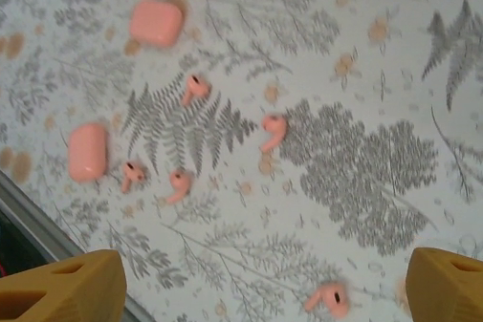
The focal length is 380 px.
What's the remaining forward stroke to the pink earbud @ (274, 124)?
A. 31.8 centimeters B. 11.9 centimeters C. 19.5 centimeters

C

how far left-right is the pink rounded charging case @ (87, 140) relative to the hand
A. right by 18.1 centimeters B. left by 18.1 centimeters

B

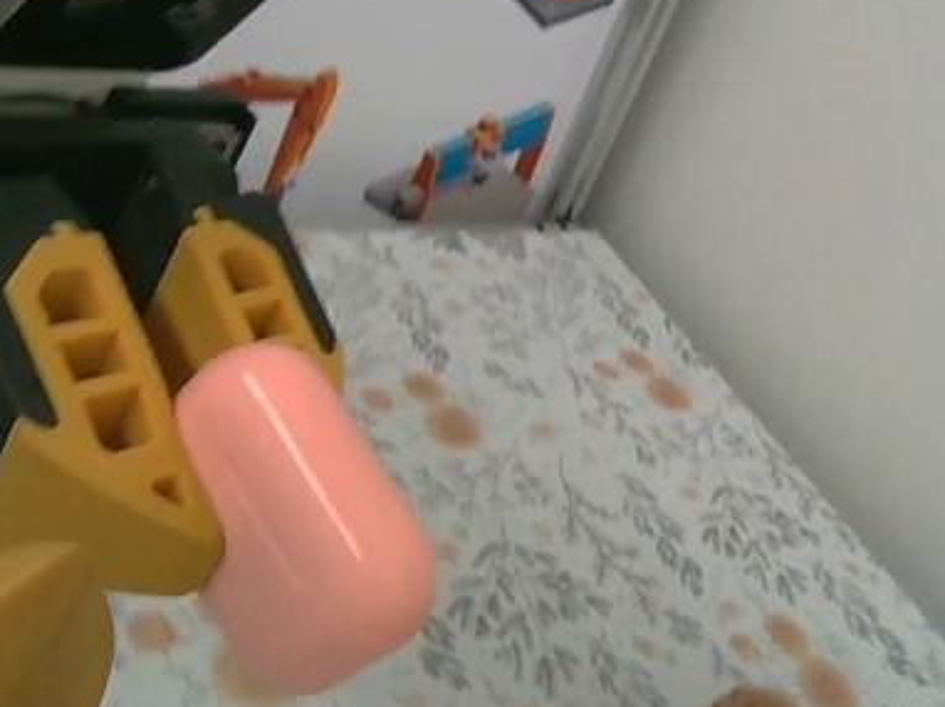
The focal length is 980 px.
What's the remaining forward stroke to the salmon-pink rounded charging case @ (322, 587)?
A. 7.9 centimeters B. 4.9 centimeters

B

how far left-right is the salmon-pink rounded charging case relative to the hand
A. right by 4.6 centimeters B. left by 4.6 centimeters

B

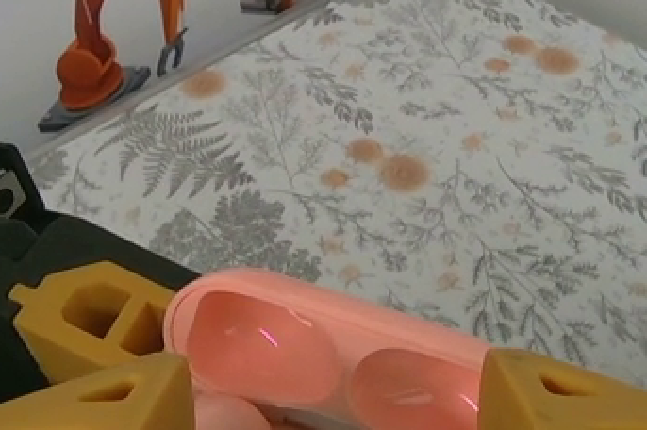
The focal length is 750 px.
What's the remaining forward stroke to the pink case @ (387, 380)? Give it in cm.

1.5 centimeters

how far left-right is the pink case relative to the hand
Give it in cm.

right by 0.8 centimeters

